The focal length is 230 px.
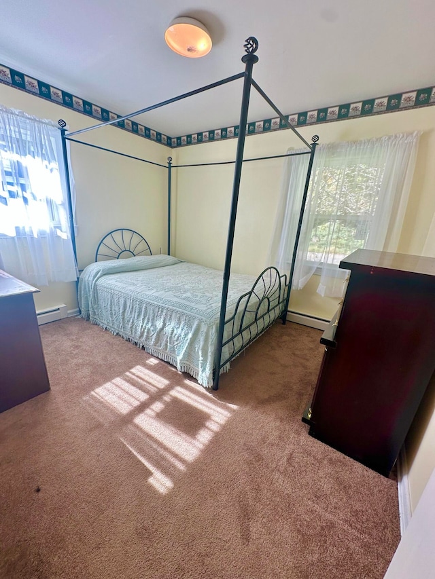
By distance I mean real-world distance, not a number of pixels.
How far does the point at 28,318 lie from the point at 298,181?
287 cm

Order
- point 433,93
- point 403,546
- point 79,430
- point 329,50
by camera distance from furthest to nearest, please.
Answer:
point 433,93
point 329,50
point 79,430
point 403,546

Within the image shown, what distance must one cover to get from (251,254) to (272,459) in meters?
2.44

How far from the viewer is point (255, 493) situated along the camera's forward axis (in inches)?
43.9

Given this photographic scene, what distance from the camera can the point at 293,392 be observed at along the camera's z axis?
179 cm

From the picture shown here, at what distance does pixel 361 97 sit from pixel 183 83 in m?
1.75

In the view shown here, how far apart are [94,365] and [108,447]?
84 centimetres

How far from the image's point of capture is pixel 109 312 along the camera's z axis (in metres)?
2.43

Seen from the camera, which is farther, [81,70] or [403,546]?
[81,70]

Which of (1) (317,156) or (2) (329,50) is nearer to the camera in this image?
(2) (329,50)

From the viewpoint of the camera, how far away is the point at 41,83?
221cm

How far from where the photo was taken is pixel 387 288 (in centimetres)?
106

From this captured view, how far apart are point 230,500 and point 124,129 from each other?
12.5 ft

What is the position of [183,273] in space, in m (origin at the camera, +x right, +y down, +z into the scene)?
(-0.44, -0.21, 2.95)

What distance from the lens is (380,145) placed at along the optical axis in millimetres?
2236

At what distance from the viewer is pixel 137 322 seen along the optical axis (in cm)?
215

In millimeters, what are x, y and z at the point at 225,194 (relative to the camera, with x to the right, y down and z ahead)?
(122, -1366, 3291)

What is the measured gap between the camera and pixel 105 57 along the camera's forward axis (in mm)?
1888

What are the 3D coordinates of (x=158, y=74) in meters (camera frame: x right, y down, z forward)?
(-0.54, -1.96, 2.08)

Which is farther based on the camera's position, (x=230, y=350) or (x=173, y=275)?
(x=173, y=275)

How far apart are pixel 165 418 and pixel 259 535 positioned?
0.77m

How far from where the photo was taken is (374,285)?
108cm

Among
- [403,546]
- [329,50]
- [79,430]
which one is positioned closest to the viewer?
[403,546]
